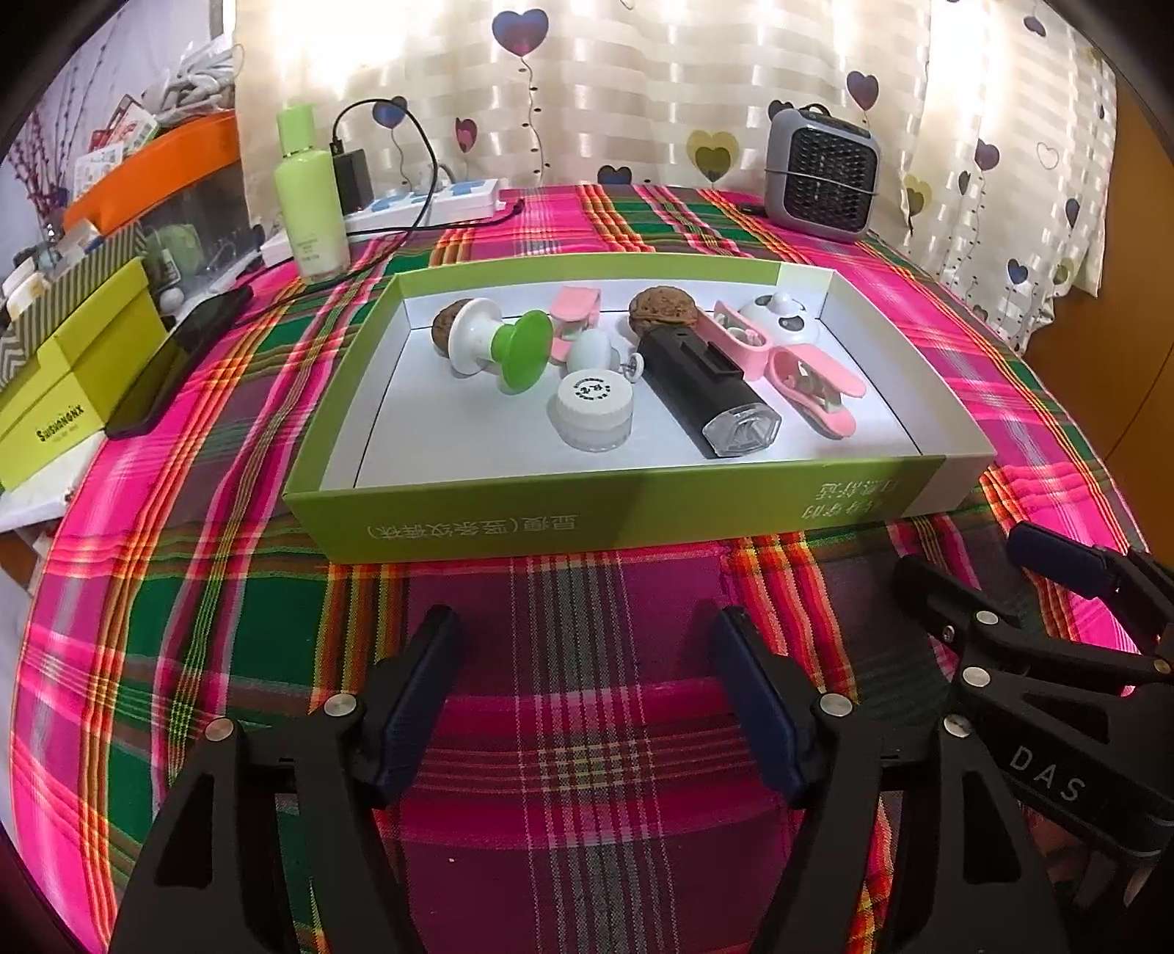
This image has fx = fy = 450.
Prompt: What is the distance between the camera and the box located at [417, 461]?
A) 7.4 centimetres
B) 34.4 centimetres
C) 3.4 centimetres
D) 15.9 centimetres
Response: D)

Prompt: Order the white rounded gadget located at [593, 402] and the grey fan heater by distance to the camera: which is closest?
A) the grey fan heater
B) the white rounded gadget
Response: B)

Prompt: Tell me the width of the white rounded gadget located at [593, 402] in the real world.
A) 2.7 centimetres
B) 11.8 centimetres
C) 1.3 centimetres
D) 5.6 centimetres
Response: A)

